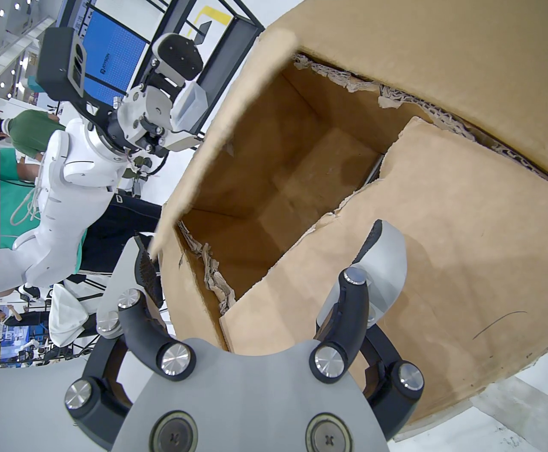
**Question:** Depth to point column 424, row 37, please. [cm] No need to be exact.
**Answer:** I'd say 11 cm.

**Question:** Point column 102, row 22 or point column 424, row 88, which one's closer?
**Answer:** Point column 424, row 88, I think.

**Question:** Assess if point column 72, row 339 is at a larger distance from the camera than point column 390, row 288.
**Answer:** yes

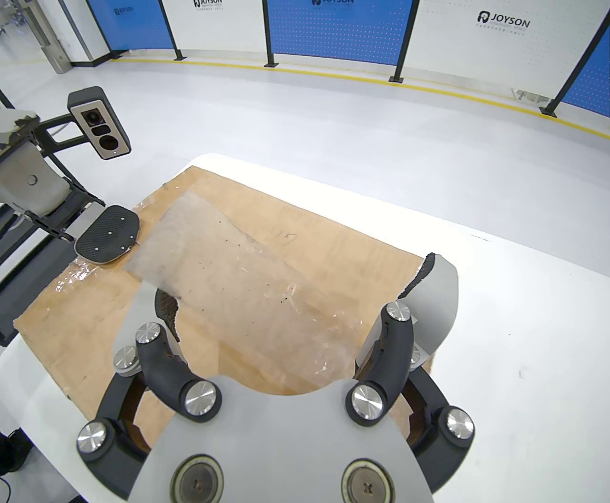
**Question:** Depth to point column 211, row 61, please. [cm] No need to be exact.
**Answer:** I'd say 287 cm.

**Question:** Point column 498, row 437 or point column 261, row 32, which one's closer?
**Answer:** Point column 498, row 437, I think.

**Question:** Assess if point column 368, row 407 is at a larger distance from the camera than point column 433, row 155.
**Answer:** no

